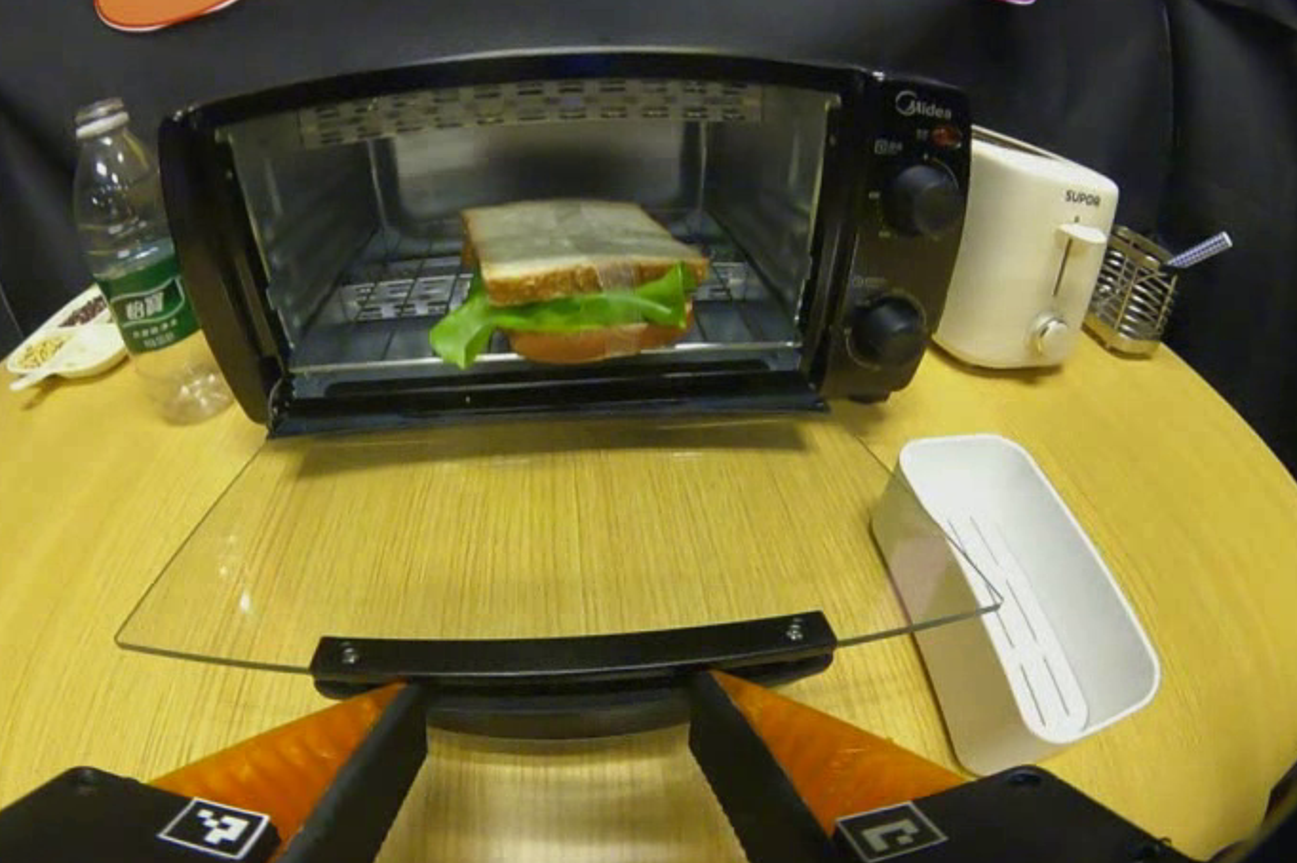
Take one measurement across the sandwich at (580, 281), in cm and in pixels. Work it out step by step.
True span: about 9.4 cm
Endpoints: (473, 283), (703, 279)
Span in pixels = sqrt((703 - 473)^2 + (283 - 279)^2) = 230 px
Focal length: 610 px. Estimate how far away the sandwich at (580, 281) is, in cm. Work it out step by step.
Distance from the camera = focal length * true span / span in pixels = 610 * 9.4 / 230 = 24.9 cm
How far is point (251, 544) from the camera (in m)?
0.24
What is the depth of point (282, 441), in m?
0.29
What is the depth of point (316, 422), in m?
0.28
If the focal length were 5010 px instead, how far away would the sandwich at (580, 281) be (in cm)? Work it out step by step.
Distance from the camera = focal length * true span / span in pixels = 5010 * 9.4 / 230 = 204.8 cm
